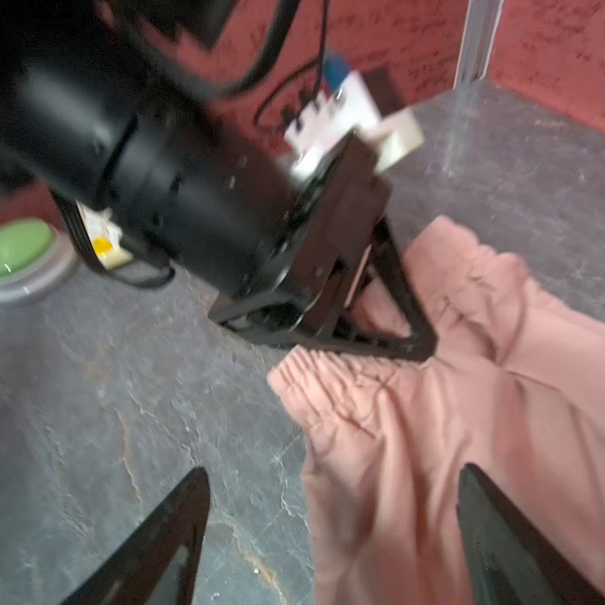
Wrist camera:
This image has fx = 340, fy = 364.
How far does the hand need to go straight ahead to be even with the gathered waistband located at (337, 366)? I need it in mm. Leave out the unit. 61
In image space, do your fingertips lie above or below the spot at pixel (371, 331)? below
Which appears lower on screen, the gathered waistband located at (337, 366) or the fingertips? the fingertips
